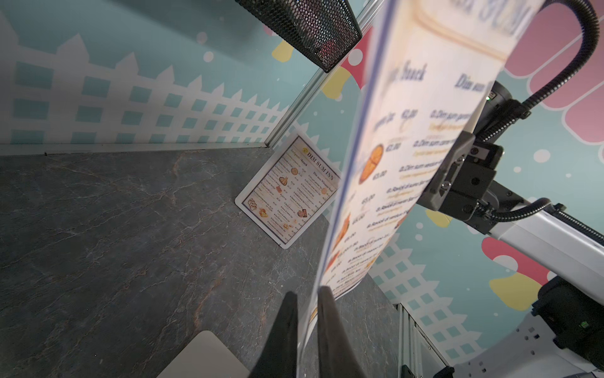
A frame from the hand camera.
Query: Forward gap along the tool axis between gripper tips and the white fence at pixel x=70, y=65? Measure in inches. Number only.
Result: 10.0
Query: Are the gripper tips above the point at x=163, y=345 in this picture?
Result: yes
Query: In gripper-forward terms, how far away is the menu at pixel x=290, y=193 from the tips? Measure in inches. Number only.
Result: 14.1
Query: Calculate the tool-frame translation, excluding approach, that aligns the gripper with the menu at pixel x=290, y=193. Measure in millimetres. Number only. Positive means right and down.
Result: (-32, 148)
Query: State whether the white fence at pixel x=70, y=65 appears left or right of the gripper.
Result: left
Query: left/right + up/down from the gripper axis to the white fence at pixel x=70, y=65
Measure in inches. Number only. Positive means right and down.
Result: (-12.3, -3.7)
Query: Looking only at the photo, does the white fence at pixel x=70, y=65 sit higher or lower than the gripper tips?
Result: higher
